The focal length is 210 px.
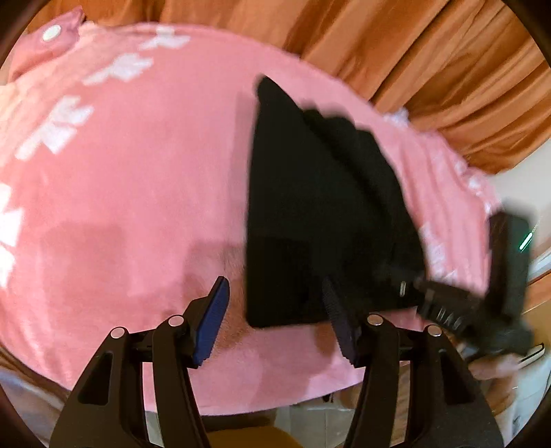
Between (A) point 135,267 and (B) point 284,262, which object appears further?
(B) point 284,262

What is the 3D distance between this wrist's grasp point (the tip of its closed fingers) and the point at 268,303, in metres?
0.020

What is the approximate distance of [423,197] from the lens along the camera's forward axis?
315 mm

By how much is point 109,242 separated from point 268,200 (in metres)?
0.126

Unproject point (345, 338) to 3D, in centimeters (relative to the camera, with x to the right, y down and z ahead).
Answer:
(2.7, 4.5, 7.1)

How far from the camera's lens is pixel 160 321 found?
0.352ft

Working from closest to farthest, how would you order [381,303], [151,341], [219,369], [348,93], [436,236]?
[151,341] < [219,369] < [381,303] < [436,236] < [348,93]

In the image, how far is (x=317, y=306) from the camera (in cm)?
14.9

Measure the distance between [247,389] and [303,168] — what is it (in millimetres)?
186

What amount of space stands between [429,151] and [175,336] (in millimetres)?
692

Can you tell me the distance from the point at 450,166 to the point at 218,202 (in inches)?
32.14

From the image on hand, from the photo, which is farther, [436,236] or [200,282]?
[436,236]

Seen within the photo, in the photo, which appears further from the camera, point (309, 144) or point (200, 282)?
point (309, 144)

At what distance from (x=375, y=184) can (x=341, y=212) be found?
0.069m

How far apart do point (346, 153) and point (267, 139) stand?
0.093 meters

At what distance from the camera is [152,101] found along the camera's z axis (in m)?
0.177

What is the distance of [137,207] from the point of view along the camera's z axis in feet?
0.426

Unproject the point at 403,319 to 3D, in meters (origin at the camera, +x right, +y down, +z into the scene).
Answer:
(0.146, 0.108, 0.193)

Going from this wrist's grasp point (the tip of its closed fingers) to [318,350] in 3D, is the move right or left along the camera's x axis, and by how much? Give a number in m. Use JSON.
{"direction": "right", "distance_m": 0.032}

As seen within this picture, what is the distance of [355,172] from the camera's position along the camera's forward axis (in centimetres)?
22.0

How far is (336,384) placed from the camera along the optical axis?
5.20 inches

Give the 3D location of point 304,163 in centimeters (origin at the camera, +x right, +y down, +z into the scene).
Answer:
(2.6, -5.8, 19.2)

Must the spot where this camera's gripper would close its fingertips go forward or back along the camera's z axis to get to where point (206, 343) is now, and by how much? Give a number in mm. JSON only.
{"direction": "back", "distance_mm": 60}

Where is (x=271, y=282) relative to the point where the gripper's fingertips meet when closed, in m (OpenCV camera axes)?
(-0.003, 0.005, 0.012)

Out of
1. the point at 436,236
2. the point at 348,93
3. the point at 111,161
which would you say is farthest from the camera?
the point at 348,93

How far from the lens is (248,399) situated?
0.106m

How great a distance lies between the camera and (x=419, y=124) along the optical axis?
494 millimetres
